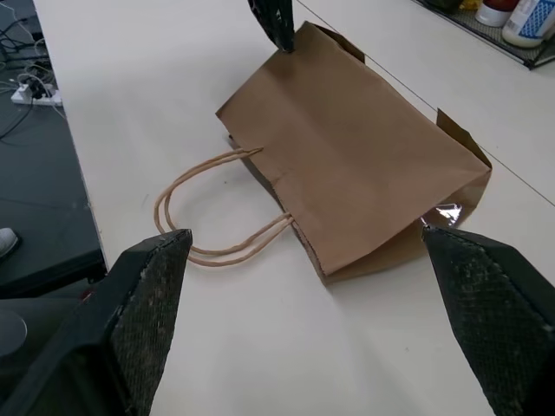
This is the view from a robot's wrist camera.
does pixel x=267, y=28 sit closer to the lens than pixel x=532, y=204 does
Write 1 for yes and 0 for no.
1
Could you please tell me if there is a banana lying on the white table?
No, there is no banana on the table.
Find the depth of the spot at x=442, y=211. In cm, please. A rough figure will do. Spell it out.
twenty-two centimetres
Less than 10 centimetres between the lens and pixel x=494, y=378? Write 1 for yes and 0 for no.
1
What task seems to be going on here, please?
Handling a brown paper bag
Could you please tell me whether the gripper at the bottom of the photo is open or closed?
The gripper is open.
